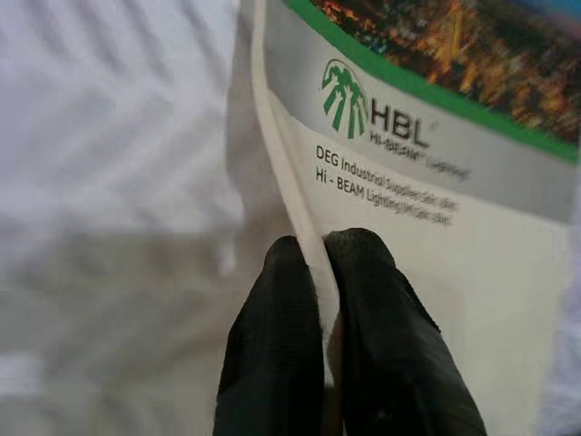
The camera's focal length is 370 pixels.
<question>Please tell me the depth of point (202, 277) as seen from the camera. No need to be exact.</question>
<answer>111 mm</answer>
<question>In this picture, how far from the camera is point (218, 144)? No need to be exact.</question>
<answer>112 mm</answer>
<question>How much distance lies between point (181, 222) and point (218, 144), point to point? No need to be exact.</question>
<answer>26 mm</answer>
